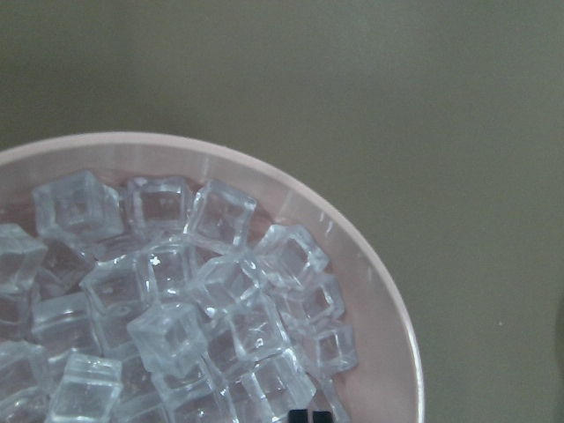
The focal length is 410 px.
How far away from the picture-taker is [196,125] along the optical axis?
0.228 metres

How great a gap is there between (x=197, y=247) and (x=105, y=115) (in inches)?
3.51

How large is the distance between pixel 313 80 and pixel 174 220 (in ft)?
0.391

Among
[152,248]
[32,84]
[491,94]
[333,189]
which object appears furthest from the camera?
[491,94]

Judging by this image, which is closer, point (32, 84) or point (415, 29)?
point (32, 84)

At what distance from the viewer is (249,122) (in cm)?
23.5

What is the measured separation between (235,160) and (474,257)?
176 mm

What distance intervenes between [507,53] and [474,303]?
0.170 metres

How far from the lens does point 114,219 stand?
17.6 cm

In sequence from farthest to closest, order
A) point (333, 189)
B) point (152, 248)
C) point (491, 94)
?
point (491, 94)
point (333, 189)
point (152, 248)

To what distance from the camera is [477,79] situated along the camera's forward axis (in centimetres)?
26.9

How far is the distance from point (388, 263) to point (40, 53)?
228 mm

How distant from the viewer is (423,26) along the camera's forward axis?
0.846ft

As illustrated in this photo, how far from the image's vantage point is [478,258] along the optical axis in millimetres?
276

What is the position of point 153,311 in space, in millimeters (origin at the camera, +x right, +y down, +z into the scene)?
(-57, 43, 182)

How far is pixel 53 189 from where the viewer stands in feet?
0.543

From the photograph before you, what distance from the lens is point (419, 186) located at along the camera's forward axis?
26.3 centimetres

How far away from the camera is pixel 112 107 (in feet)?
0.711

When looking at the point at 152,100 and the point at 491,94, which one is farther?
the point at 491,94

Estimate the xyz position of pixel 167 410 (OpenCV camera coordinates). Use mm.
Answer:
(-51, 88, 184)

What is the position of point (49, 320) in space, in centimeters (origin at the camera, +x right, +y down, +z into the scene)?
(-9.8, 4.5, 17.2)

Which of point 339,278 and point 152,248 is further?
point 339,278

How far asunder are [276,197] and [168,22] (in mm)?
111
